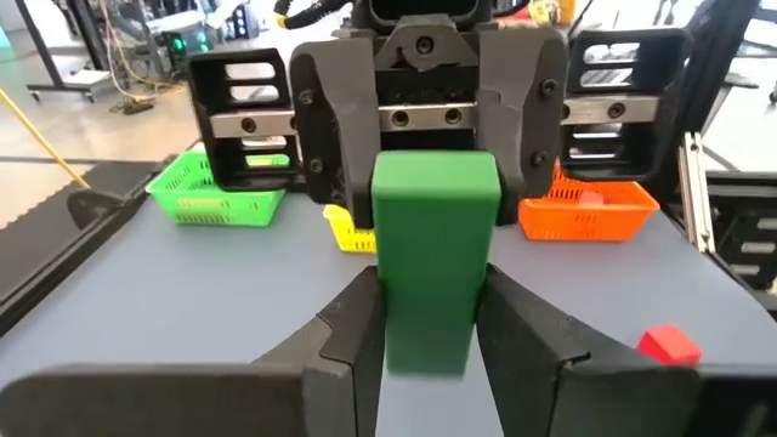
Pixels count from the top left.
viewer distance to the green block at pixel <435, 187> = 8.1 cm
the green block at pixel <435, 187> width across = 2.5 cm
